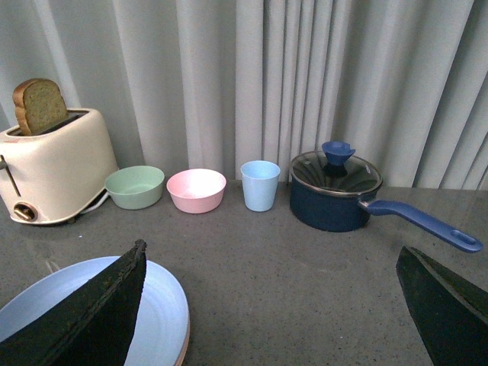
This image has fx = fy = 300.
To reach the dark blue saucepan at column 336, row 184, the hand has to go right.
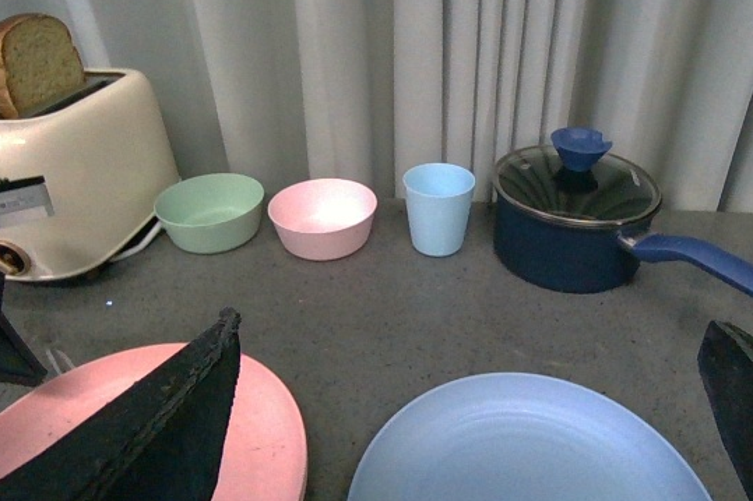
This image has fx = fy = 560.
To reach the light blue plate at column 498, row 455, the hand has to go right.
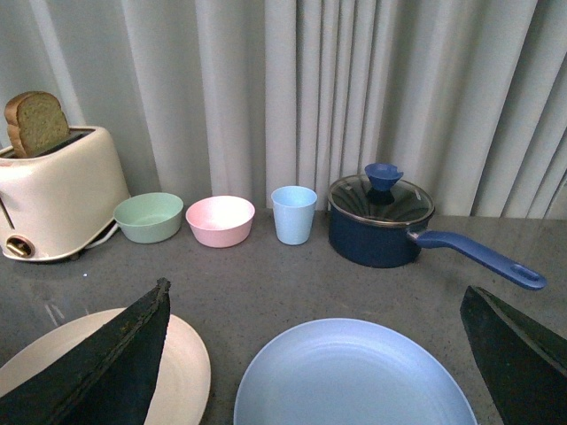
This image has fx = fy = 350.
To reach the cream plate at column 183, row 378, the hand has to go left.
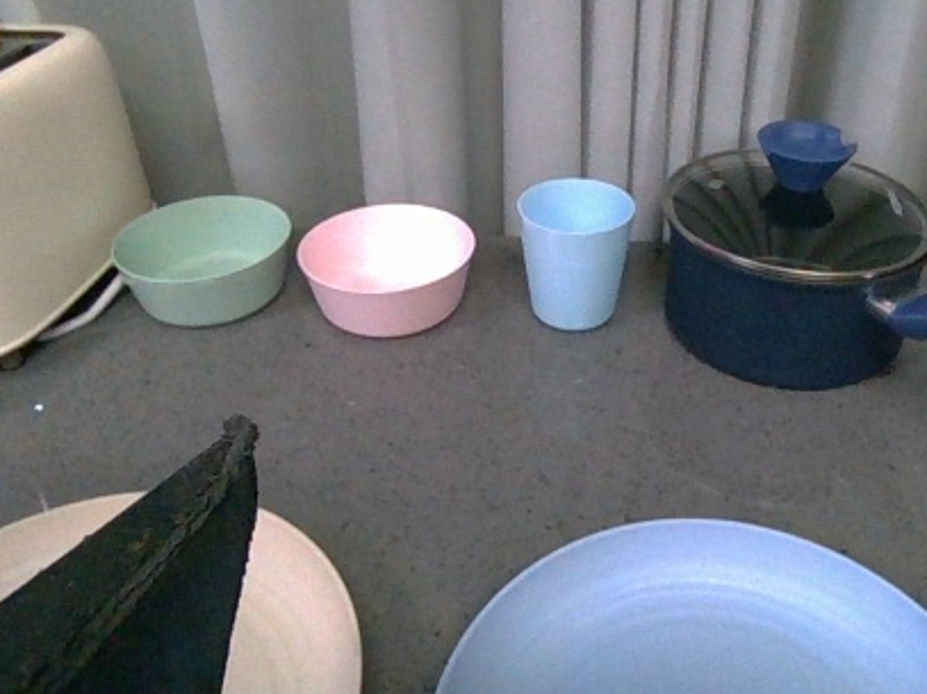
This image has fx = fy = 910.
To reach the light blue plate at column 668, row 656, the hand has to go right.
